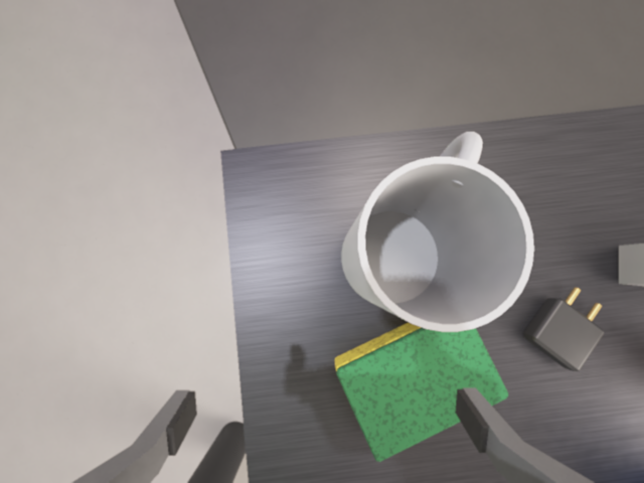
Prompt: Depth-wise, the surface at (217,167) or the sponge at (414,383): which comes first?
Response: the sponge at (414,383)

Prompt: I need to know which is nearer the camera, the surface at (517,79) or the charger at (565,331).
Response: the charger at (565,331)

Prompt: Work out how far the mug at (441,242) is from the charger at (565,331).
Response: 10.9 centimeters

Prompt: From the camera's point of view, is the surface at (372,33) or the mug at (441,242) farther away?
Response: the surface at (372,33)

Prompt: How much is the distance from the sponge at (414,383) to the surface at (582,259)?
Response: 17.2 centimeters

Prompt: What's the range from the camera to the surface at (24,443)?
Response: 89.9 centimeters

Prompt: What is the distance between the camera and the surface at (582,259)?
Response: 25.2 centimeters

